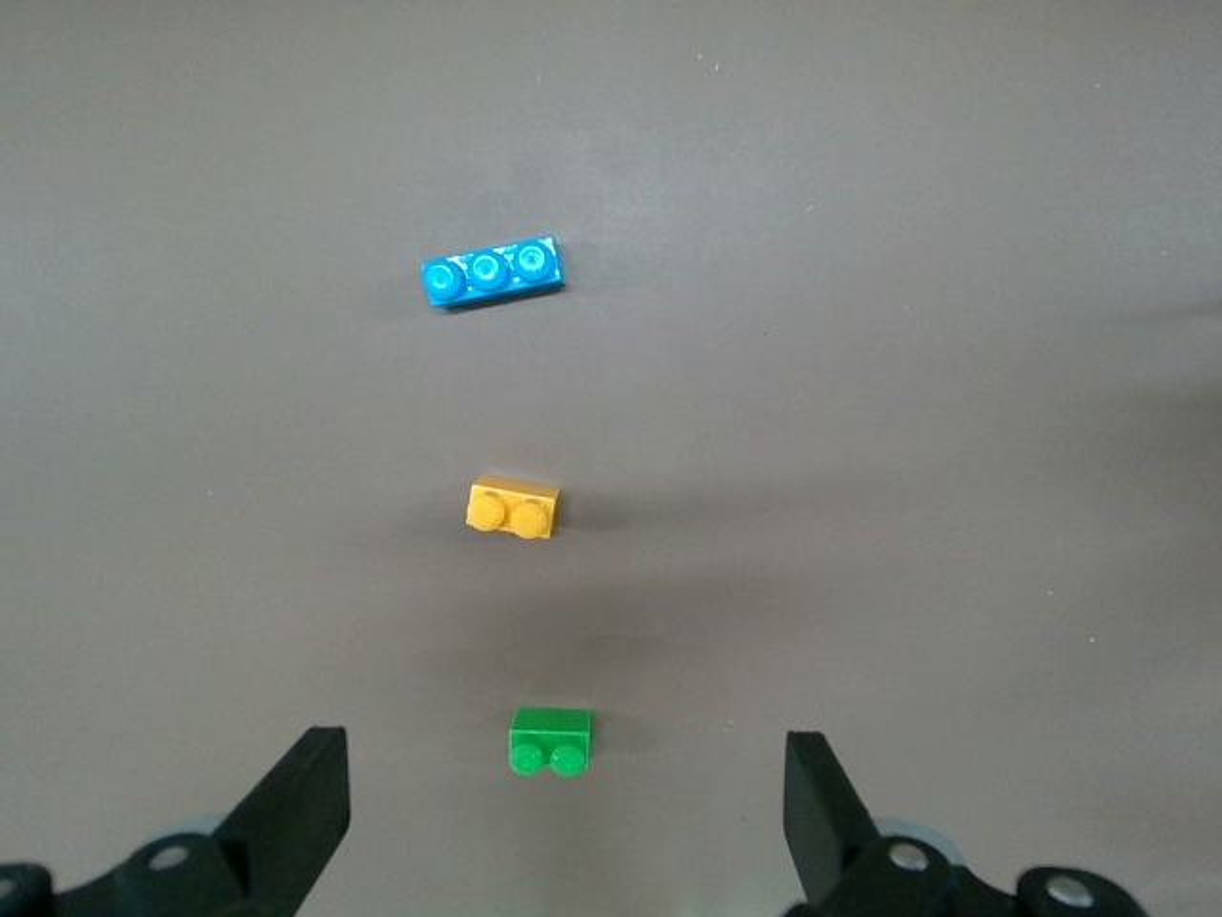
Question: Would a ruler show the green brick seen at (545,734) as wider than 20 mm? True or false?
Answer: True.

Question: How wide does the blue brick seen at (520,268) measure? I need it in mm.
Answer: 33 mm.

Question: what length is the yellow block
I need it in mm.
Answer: 61 mm.

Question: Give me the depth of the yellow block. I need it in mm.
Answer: 540 mm.

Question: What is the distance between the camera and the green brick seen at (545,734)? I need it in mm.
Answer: 582 mm.

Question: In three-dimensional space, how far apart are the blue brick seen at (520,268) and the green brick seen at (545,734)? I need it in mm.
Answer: 355 mm.

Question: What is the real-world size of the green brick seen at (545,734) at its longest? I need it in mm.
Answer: 64 mm.

